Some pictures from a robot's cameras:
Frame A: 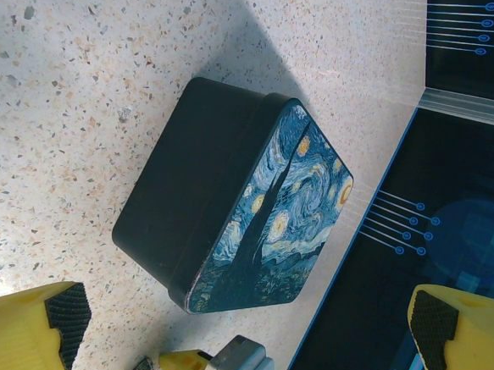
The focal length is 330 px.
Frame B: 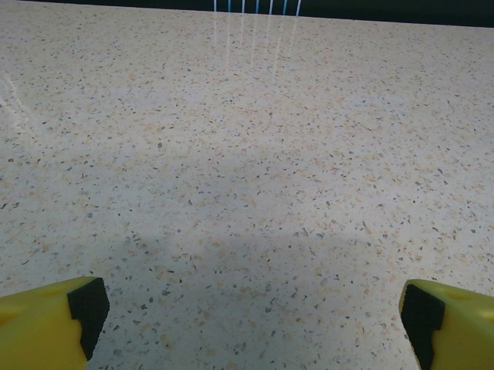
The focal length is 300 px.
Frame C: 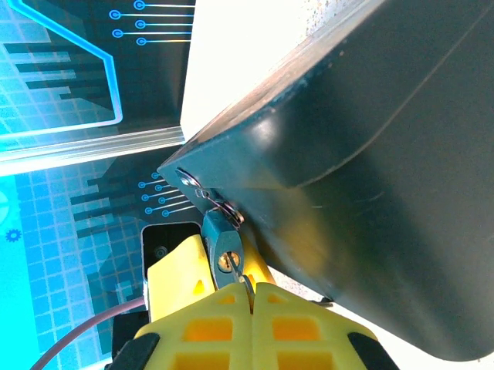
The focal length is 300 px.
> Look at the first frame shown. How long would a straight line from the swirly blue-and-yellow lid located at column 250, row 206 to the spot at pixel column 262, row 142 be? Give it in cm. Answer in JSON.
{"answer_cm": 3.6}
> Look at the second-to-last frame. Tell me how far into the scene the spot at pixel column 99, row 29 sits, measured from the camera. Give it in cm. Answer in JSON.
{"answer_cm": 32.8}
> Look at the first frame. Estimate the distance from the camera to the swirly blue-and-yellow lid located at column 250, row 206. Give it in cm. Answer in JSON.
{"answer_cm": 17.9}
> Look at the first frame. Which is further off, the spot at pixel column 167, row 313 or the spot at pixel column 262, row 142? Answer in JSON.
{"answer": "spot at pixel column 167, row 313"}
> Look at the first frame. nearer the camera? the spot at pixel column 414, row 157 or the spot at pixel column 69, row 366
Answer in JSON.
{"answer": "spot at pixel column 69, row 366"}
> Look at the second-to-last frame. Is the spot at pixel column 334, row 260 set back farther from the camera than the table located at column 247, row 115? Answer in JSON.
{"answer": false}
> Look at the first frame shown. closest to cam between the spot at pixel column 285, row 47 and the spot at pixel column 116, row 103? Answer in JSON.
{"answer": "spot at pixel column 116, row 103"}
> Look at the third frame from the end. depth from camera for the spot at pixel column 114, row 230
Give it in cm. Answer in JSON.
{"answer_cm": 20.5}
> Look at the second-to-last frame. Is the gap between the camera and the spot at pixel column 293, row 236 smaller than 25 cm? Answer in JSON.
{"answer": true}
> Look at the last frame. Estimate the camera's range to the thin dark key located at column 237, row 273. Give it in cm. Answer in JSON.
{"answer_cm": 11.2}
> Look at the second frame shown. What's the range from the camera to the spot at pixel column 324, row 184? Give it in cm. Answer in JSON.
{"answer_cm": 20.9}
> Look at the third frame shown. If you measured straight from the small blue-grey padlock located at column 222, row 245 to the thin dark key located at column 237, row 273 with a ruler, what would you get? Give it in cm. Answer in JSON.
{"answer_cm": 1.3}
